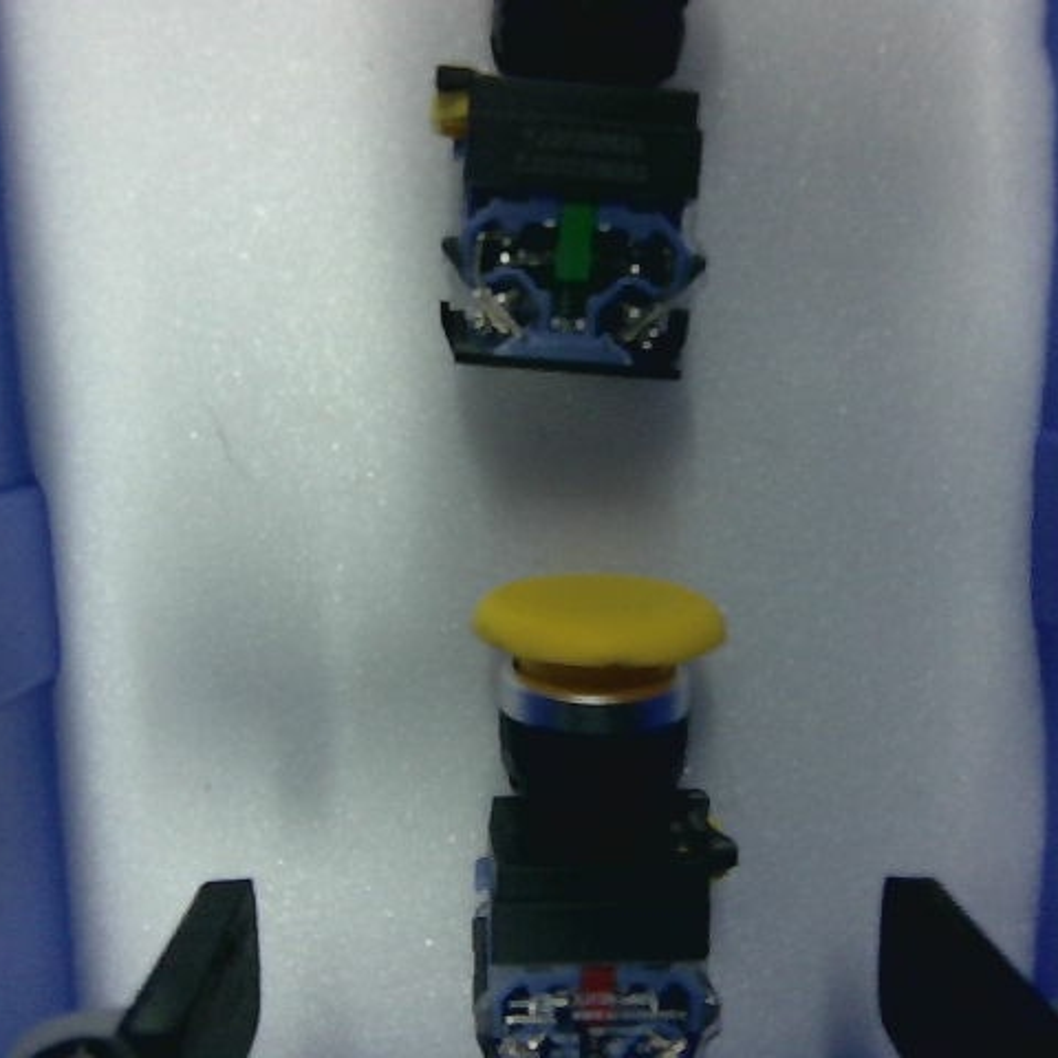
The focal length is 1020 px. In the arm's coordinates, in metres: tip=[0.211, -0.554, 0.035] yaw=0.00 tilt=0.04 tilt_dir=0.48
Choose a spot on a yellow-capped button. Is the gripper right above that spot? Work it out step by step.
Yellow-capped button: pixel (594, 772)
Spot straight below the gripper: (579, 899)
Error right in the picture ≈ 0.002 m
Error up in the picture ≈ 0.023 m
Picture right, in the arm's axes = (cos(yaw), sin(yaw)) = (cos(0.00), sin(0.00)) = (1.000, 0.000)
Picture up, in the arm's axes = (-sin(yaw), cos(yaw)) = (0.000, 1.000)
Move = error right · picture right + error up · picture up = 0.002 · (1.000, 0.000) + 0.023 · (0.000, 1.000) = (0.002, 0.023) m
New position = tip + move = (0.211, -0.554) + (0.002, 0.023) = (0.213, -0.531) m
Length of the move = √(0.002² + 0.023²) = 0.023 m
Lined up (within 0.02 m)? 0.023 ≥ 0.02, so no
